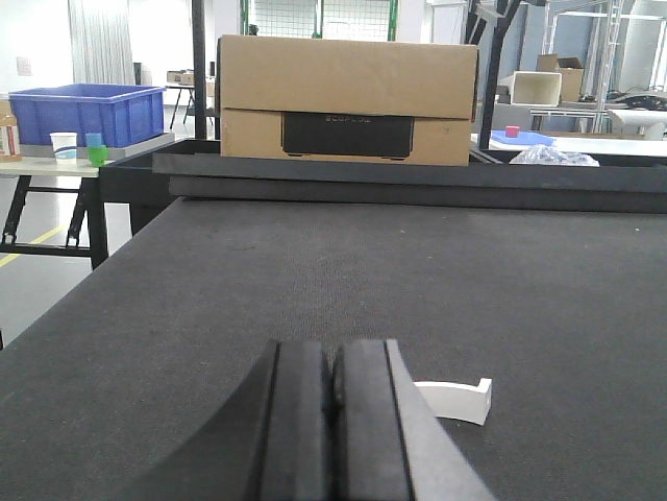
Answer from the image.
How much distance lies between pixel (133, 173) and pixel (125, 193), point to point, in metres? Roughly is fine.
0.06 m.
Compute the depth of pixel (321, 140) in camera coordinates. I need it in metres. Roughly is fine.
0.94 m.
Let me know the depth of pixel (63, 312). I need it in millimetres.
519 mm.
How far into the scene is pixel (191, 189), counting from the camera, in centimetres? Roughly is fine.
94 cm.
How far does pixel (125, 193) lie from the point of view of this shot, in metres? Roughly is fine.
1.31 m.
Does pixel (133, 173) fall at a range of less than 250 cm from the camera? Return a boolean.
True
